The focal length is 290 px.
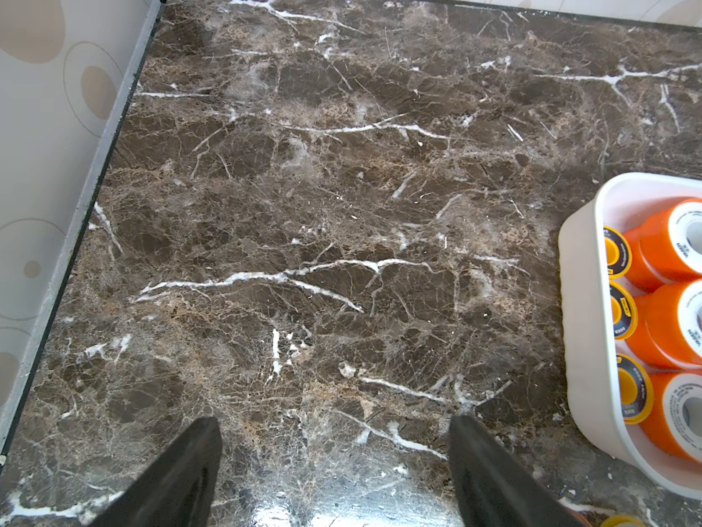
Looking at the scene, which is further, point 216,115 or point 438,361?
point 216,115

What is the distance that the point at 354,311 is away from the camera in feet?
0.993

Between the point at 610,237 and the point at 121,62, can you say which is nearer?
the point at 610,237

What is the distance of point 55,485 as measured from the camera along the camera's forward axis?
0.242 metres

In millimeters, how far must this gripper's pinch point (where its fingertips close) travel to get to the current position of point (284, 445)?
208

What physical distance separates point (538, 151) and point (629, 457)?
295mm

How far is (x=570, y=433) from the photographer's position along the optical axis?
0.290 m

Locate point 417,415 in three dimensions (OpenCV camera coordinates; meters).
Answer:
(0.062, 0.134, 0.282)

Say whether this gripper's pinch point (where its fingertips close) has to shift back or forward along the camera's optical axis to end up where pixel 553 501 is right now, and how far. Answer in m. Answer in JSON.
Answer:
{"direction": "back", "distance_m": 0.031}

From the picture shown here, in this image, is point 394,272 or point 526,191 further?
point 526,191

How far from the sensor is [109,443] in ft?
0.832

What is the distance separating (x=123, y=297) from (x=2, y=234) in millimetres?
128

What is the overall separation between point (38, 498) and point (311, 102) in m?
0.457

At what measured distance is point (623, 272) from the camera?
0.315m

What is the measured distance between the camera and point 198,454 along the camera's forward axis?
7.9 cm

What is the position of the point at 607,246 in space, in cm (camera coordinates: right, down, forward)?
(26.3, -1.6, 32.1)

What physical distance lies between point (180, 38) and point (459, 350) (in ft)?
1.635

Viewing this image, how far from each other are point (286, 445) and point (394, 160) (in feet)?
0.992

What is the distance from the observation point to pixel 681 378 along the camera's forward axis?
0.284m

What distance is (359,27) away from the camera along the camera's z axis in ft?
1.322

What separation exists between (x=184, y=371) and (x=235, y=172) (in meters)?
0.205

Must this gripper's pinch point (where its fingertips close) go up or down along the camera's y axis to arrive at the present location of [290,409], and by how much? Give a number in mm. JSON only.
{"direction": "down", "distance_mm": 78}

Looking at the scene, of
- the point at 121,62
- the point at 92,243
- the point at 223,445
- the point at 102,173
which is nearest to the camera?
the point at 223,445

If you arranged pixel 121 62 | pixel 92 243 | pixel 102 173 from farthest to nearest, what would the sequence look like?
1. pixel 121 62
2. pixel 102 173
3. pixel 92 243

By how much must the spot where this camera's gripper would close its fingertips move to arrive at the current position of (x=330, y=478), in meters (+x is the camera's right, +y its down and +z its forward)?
(-0.013, 0.129, 0.167)

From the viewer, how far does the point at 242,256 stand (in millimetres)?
308

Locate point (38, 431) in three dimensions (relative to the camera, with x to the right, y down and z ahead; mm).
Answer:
(-287, 144, 251)
